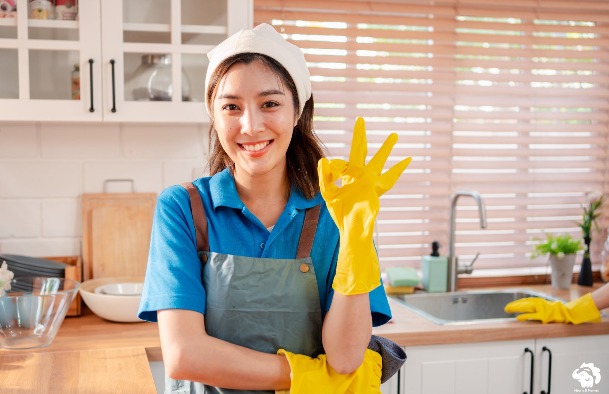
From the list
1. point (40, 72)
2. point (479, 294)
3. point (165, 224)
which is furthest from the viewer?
point (479, 294)

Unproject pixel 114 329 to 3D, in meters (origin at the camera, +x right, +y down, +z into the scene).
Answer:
(-0.60, 0.42, 1.76)

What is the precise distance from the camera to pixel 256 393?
1.16 meters

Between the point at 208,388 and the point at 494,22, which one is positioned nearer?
the point at 208,388

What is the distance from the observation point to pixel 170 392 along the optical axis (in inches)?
48.5

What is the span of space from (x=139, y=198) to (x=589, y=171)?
2.05m

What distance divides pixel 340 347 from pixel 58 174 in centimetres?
143

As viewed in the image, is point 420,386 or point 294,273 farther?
point 420,386

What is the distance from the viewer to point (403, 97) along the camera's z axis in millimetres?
2404

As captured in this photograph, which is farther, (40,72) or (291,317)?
(40,72)

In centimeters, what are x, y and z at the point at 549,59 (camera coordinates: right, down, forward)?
(111, -62, 256)

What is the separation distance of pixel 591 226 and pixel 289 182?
1821 millimetres

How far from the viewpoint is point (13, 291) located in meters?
1.74

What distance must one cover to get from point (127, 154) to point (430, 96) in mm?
1288

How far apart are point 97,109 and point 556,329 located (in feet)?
5.53

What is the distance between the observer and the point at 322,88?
2315 millimetres

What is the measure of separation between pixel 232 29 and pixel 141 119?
43 centimetres

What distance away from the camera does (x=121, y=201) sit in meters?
2.09

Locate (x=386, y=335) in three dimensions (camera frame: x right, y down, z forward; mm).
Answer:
(254, 427, 1736)

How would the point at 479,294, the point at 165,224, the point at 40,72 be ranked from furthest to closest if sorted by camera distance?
the point at 479,294
the point at 40,72
the point at 165,224

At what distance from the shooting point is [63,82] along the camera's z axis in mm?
1795

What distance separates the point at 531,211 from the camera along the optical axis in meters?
2.57

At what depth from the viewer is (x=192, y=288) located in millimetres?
1120
